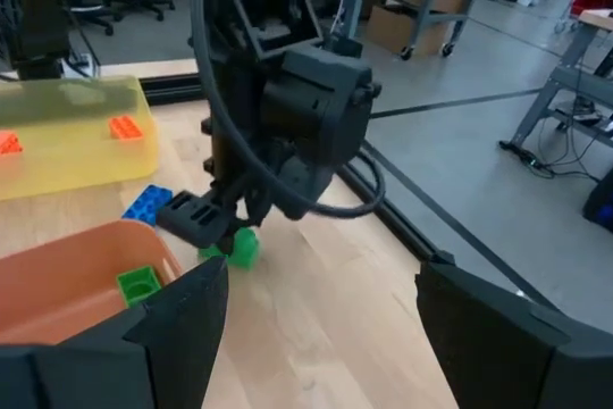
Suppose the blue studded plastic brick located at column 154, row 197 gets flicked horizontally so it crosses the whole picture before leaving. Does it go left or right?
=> Right.
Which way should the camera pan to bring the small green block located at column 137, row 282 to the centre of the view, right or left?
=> Left.
